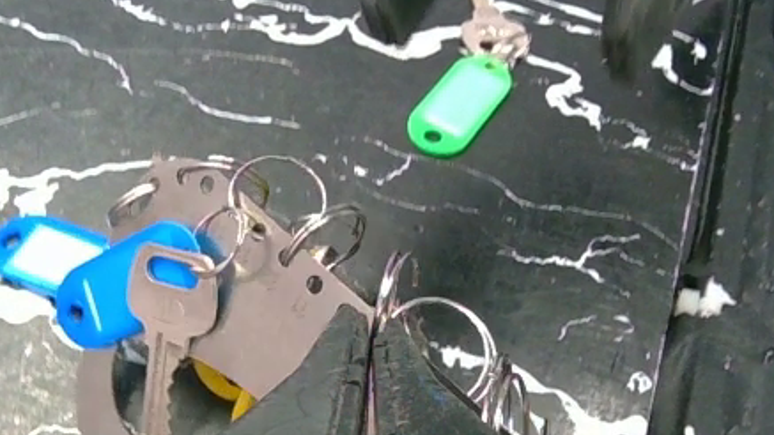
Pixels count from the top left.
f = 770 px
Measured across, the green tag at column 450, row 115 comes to 22 millimetres.
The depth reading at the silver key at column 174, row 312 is 167 millimetres.
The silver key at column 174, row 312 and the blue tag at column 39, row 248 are 59 millimetres apart.
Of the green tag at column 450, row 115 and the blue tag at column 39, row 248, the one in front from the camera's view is the blue tag.
